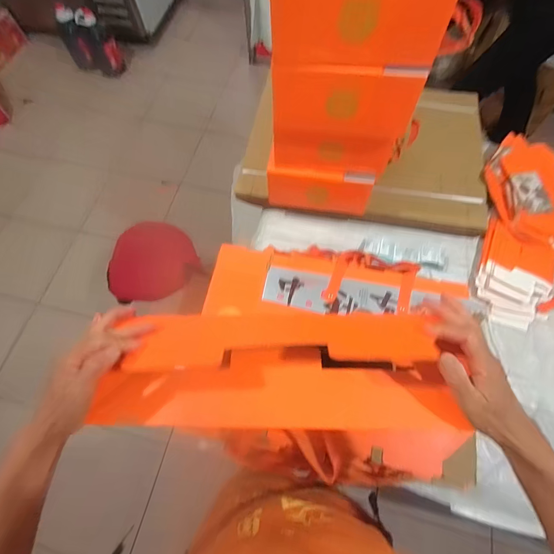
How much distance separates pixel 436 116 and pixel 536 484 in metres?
0.859

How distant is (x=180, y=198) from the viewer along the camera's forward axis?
176.7cm

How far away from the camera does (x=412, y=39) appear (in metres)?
0.456

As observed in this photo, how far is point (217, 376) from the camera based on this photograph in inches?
14.71

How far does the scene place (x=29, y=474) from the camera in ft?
0.977

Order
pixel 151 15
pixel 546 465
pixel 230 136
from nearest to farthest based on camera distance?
pixel 546 465
pixel 230 136
pixel 151 15

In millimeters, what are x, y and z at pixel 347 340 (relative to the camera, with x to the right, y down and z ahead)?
(82, 75, 383)

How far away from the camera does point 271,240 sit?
888 millimetres

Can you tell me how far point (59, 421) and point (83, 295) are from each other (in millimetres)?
1660

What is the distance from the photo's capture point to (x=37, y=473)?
30.1 centimetres

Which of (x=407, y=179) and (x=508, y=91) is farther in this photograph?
(x=508, y=91)

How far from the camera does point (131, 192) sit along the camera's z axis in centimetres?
198.5

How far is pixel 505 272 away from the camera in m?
0.798

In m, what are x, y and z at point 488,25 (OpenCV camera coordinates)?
(1.111, -1.324, 1.727)

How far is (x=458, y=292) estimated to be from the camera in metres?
0.707

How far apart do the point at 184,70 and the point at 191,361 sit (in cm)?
251.3

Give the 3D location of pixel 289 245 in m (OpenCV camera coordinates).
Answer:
(0.033, -0.085, 0.885)

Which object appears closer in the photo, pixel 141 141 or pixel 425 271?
pixel 425 271

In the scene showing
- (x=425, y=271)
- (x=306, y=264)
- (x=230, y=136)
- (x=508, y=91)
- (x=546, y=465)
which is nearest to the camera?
(x=546, y=465)

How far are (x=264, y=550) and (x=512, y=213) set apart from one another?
0.946m

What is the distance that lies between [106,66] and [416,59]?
92.75 inches

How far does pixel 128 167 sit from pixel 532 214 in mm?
2062

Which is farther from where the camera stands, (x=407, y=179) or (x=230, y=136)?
(x=230, y=136)
